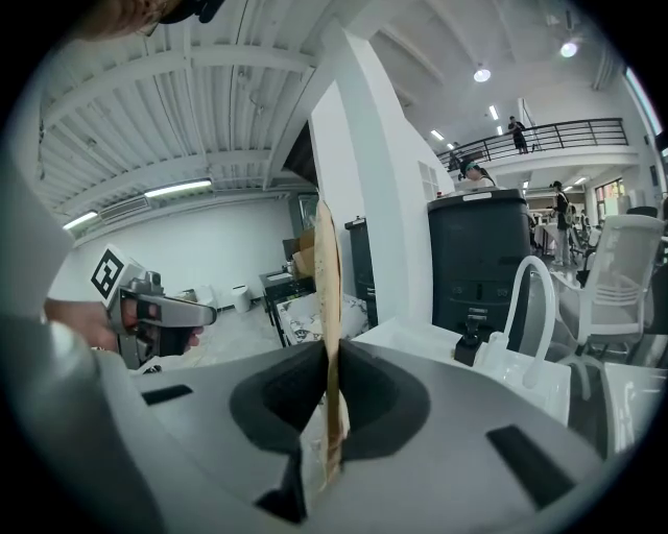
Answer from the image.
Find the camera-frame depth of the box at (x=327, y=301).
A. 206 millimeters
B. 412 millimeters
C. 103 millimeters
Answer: C
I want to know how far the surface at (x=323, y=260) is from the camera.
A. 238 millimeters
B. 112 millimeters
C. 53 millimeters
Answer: B
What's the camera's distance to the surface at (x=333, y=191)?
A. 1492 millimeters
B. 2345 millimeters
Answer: A
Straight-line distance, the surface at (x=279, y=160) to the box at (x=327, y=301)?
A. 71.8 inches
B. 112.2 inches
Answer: B
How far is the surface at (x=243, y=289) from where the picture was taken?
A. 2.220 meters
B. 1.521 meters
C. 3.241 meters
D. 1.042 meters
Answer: C
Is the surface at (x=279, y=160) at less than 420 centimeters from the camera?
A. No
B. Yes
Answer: B
